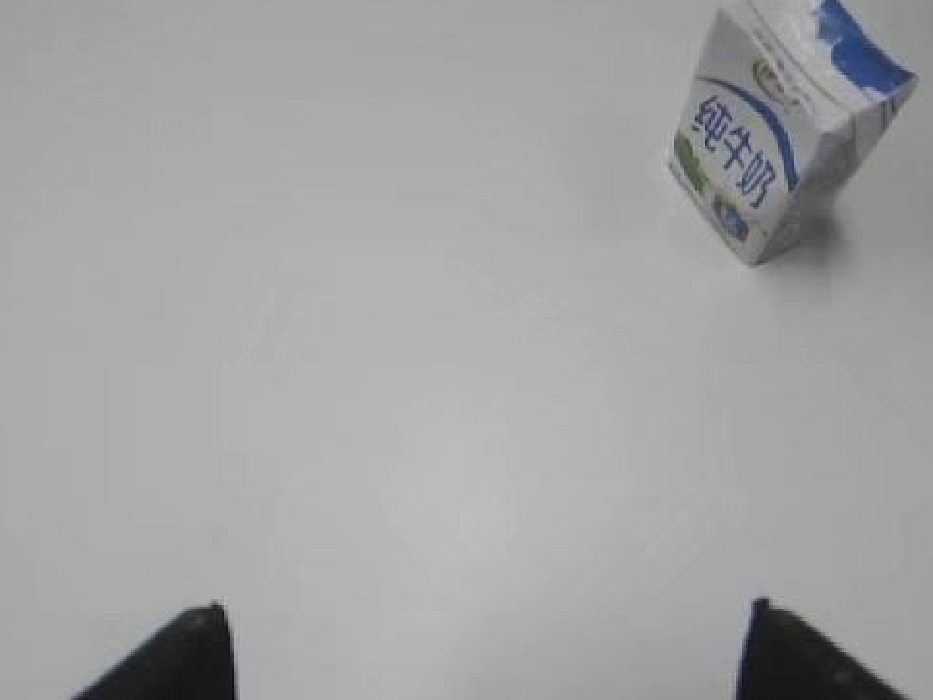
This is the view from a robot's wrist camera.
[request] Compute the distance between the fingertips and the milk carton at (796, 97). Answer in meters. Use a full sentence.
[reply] The distance separating the milk carton from the fingertips is 0.26m.
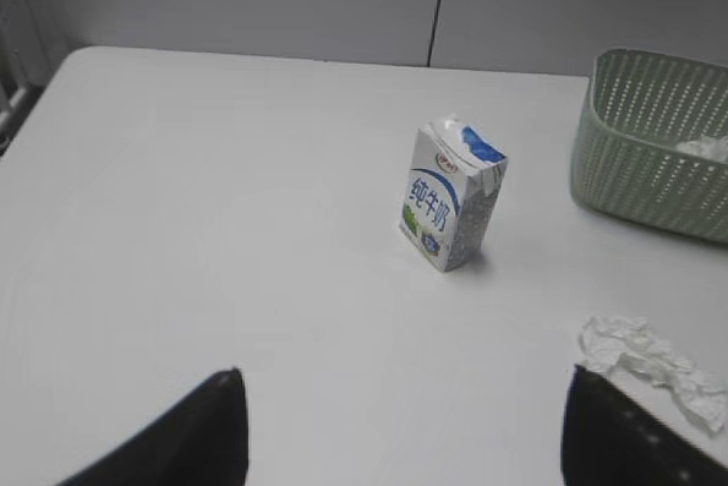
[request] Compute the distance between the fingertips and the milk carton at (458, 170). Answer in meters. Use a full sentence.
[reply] The distance separating the milk carton from the fingertips is 0.31m.
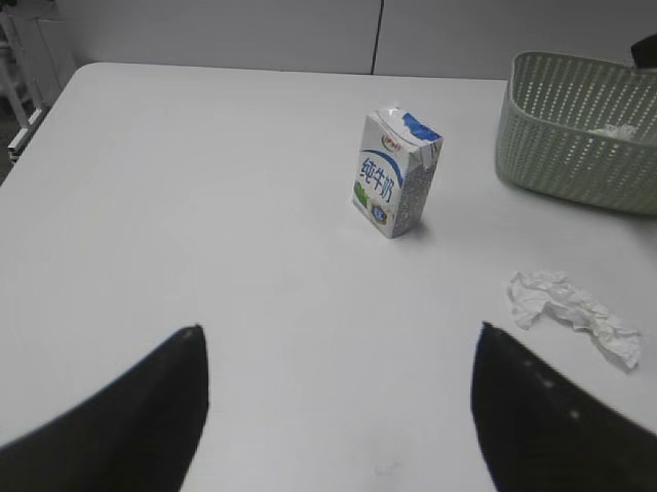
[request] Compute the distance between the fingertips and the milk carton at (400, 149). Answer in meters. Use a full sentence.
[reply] The distance separating the milk carton from the fingertips is 0.31m.
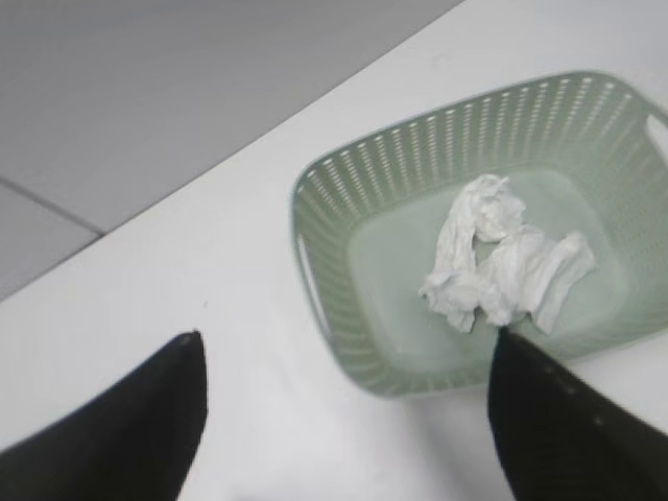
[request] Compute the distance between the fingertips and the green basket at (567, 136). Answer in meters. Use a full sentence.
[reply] The distance separating the green basket from the fingertips is 0.29m.
